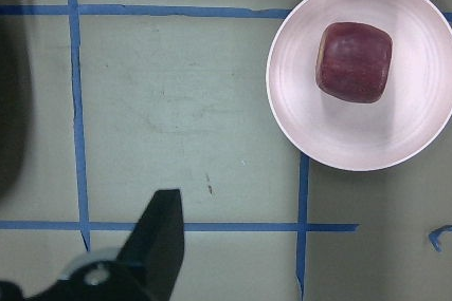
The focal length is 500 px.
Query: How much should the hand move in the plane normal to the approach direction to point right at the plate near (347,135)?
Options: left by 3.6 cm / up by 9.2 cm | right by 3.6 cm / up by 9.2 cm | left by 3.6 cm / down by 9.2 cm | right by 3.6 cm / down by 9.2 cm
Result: right by 3.6 cm / down by 9.2 cm
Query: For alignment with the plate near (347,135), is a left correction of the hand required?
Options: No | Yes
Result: No
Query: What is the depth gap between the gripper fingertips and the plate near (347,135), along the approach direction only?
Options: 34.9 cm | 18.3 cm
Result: 34.9 cm
